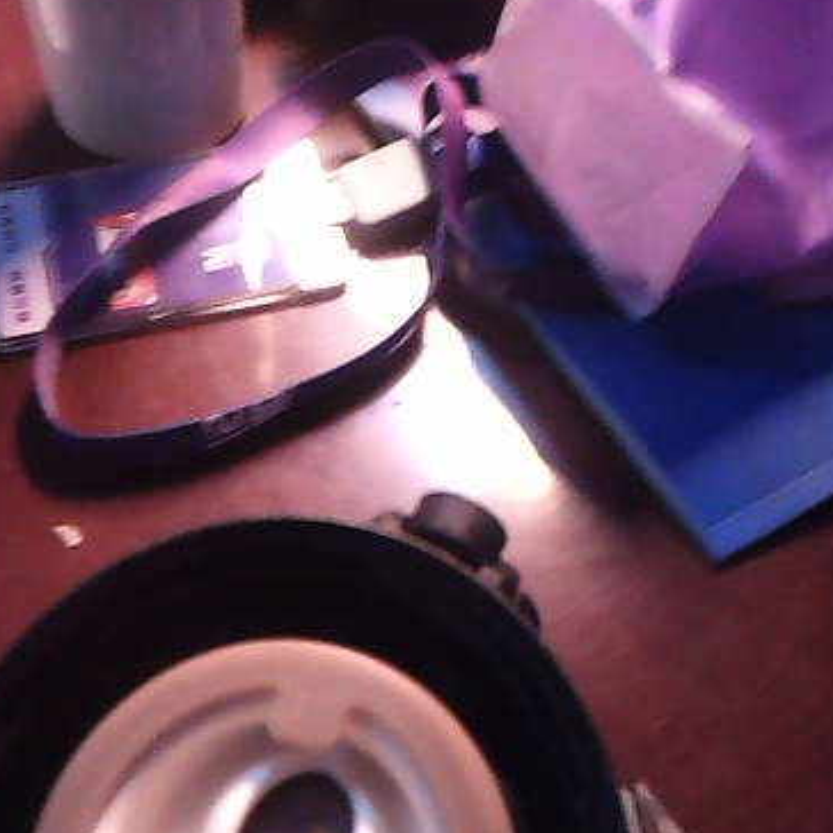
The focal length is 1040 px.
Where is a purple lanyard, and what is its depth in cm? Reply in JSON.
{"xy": [177, 445], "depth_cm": 27.6}
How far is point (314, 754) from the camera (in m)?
0.09
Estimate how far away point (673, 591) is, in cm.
26.5
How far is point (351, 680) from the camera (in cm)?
9.4
